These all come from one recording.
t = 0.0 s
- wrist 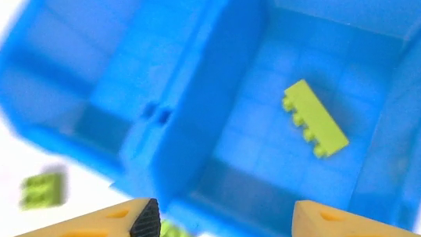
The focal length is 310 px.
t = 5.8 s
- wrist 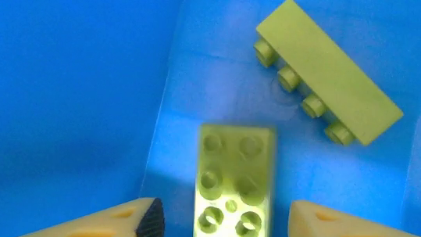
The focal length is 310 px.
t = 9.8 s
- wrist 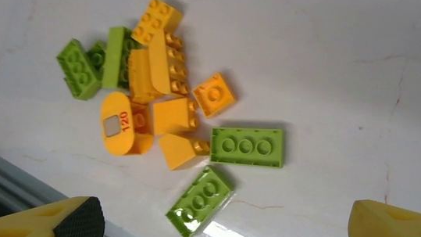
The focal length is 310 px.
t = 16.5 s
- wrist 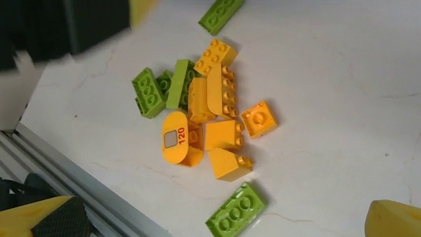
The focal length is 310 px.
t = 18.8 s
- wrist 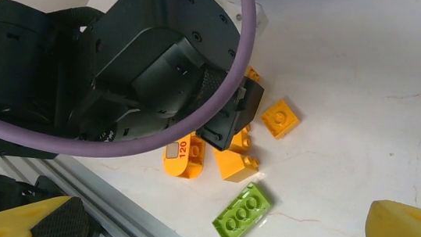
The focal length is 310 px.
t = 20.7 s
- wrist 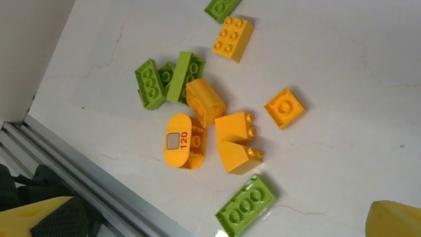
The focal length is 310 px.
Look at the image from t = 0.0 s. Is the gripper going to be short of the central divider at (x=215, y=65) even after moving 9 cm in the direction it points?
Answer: yes
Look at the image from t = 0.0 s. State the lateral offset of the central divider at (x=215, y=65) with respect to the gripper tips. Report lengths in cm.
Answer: 0.7 cm to the left
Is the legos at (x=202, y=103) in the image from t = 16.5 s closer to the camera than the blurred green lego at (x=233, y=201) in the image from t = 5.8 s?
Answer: no
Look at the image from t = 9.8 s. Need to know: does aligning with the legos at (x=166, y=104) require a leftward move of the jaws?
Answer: yes
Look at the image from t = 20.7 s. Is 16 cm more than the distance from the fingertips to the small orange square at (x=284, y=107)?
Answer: no
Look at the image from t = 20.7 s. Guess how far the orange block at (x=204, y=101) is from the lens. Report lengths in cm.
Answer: 34.4 cm
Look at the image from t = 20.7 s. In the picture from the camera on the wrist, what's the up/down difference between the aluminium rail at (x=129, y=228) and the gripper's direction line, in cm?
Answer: 25.6 cm down
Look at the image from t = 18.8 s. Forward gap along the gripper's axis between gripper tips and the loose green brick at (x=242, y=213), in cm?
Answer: 16.6 cm
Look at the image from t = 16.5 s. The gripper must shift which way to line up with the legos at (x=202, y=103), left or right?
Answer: left
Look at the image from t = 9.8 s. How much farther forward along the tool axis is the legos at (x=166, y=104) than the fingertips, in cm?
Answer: 19.4 cm
